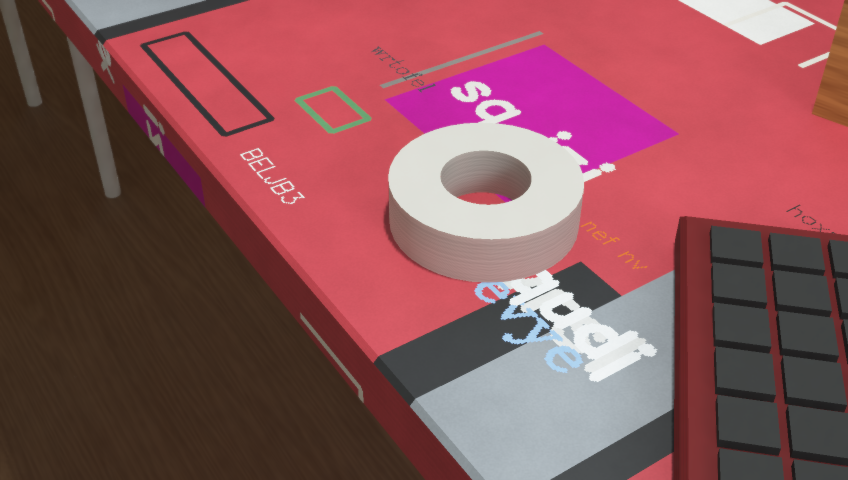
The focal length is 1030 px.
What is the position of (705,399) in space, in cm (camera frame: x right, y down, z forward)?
(7.9, 4.5, 28.9)

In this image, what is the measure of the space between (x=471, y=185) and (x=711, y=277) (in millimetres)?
97

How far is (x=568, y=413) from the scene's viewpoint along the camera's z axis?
11.94 inches

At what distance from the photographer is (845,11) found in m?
0.396

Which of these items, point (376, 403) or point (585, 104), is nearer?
point (376, 403)

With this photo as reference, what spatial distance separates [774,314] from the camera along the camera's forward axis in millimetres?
315

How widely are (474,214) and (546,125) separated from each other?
0.298 feet

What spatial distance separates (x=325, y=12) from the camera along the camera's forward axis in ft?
1.622

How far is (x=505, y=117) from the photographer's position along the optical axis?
425 millimetres

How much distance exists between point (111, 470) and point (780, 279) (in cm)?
123.6

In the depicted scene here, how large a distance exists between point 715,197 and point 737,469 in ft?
0.464

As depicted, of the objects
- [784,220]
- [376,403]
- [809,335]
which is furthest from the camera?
[784,220]

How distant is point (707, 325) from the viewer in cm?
31.2

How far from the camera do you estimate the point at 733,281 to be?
32.2cm

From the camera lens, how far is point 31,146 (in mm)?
1984

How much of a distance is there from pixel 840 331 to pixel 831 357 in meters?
0.014

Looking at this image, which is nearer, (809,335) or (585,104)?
(809,335)

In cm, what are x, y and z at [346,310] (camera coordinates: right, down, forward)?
(-2.5, 2.3, 33.6)

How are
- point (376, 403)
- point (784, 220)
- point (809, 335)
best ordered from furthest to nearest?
point (784, 220) > point (376, 403) > point (809, 335)

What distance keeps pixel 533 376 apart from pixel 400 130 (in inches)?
5.53

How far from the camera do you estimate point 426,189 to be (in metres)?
0.355

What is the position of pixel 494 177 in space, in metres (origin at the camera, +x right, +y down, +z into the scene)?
(0.026, -0.023, 0.380)

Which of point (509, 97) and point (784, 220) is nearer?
point (784, 220)
